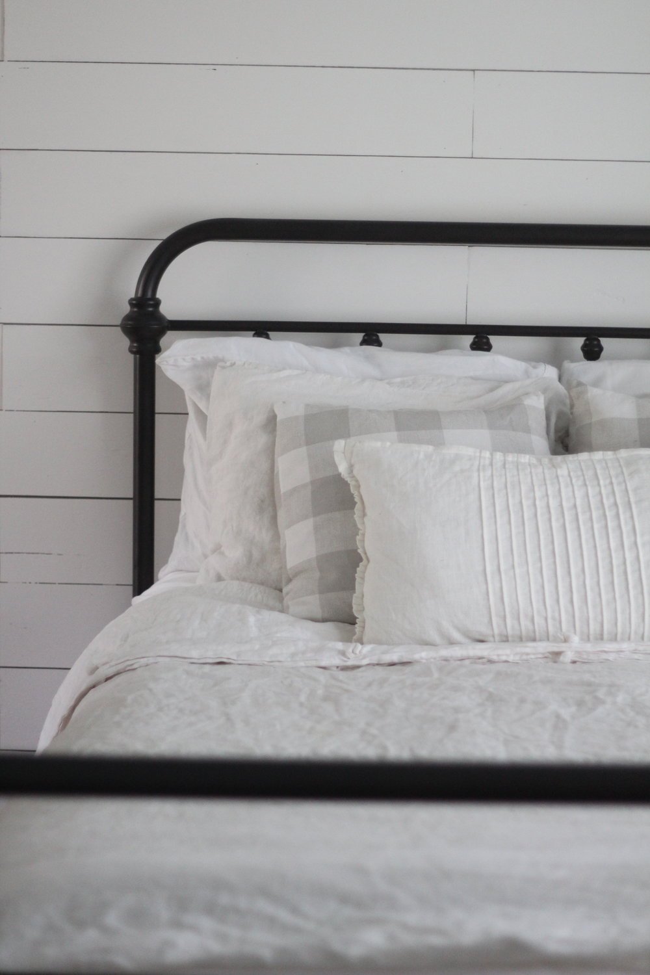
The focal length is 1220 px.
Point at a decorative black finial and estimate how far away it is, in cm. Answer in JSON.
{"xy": [144, 325], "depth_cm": 214.8}
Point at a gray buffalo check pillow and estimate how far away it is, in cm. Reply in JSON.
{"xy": [332, 495], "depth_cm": 187.0}
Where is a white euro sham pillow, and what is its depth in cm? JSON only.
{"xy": [306, 359], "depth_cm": 215.2}
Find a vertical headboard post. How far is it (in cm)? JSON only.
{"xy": [143, 426], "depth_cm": 218.7}
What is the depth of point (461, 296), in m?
2.290
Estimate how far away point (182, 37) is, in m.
2.235
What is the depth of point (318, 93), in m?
2.241
